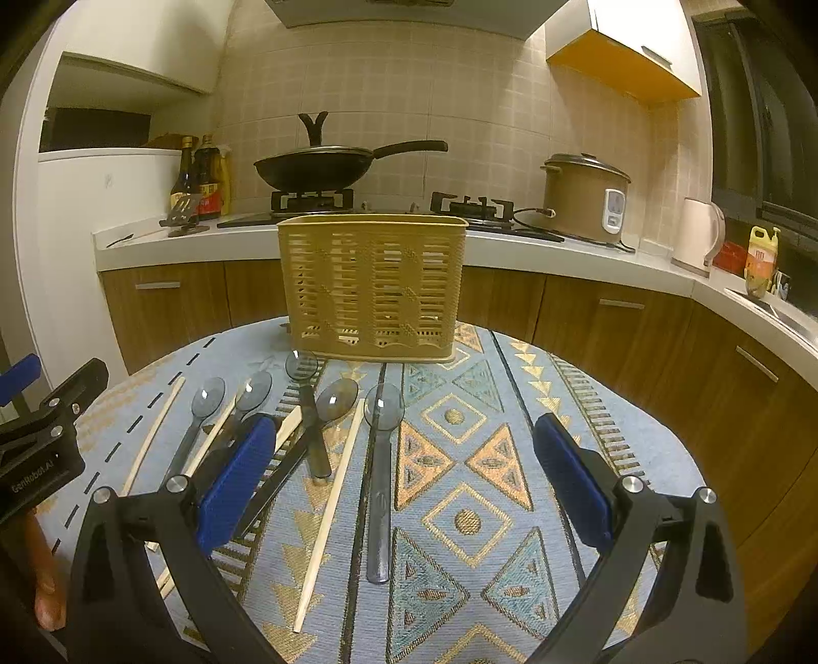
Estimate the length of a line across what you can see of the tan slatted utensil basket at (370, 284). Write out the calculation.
Actual size ≈ 17.8 cm
Edges: (284, 286), (459, 288)
Apparent size = sqrt((459 - 284)^2 + (288 - 286)^2) = 175 px
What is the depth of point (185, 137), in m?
0.621
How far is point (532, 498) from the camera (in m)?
0.180
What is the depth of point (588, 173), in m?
0.656
